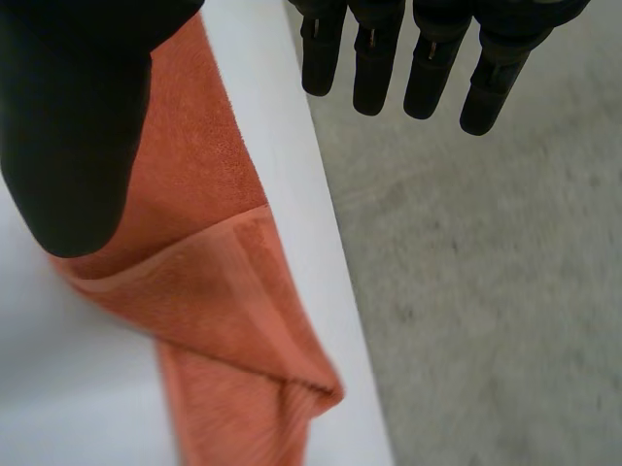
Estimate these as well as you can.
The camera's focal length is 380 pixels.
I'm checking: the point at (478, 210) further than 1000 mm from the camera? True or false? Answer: false
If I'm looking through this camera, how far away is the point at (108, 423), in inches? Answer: approximately 8.0 in
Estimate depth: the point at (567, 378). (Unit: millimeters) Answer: approximately 452 mm
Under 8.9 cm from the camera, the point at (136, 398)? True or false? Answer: false
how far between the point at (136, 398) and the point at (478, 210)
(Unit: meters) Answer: approximately 0.485 m
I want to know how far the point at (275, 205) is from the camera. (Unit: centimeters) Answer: approximately 47.5 cm
